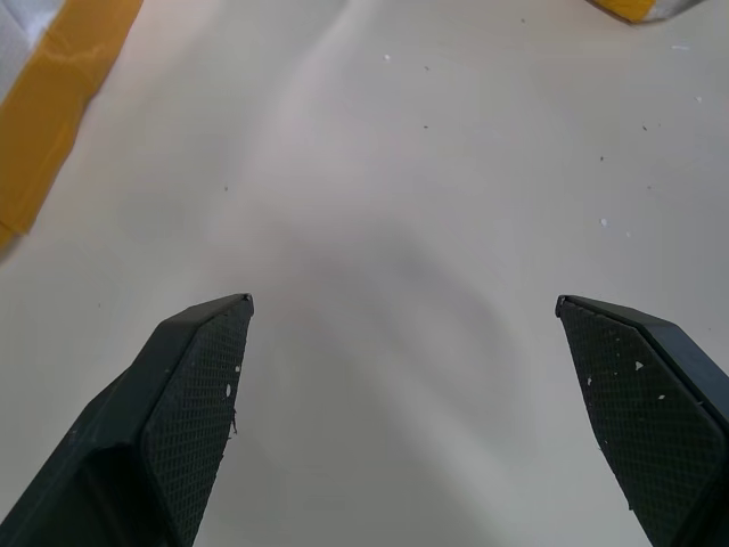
[request] Determine whether the point at [79, 98] is located at a distance greater than 100 millimetres from the camera. (yes/no)
[reply] yes
[request] Q: distance between the point at [693, 475] and the point at [8, 158]? Measure in mm.
[reply] 211 millimetres
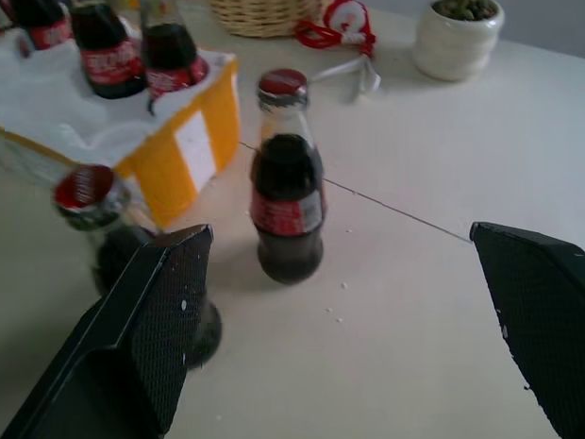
[request] Determine whether the point at [281, 291] is located at a distance greater than 600 millimetres from the camera. (yes/no)
[reply] no
[request] Q: distance between the point at [296, 74] and the point at [51, 31]? Measure in mm.
[reply] 315 millimetres
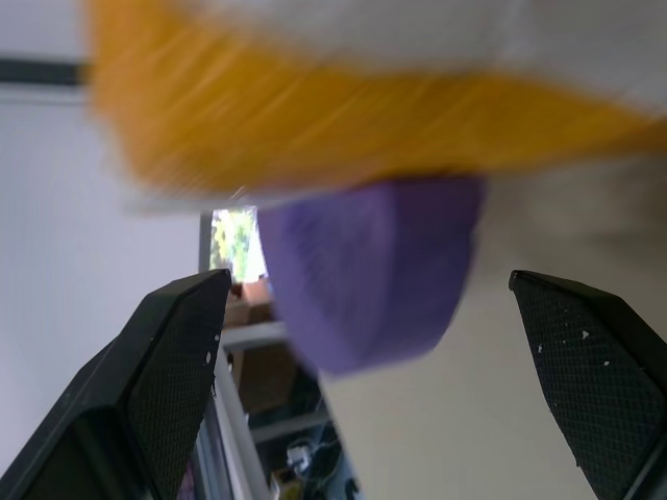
[request] Determine whether the point at [162, 44] is located at a distance greater than 30 millimetres from the camera. (yes/no)
[reply] yes
[request] Q: distance between the point at [217, 317] and the point at [558, 386]? Measure in mm.
[reply] 73 millimetres
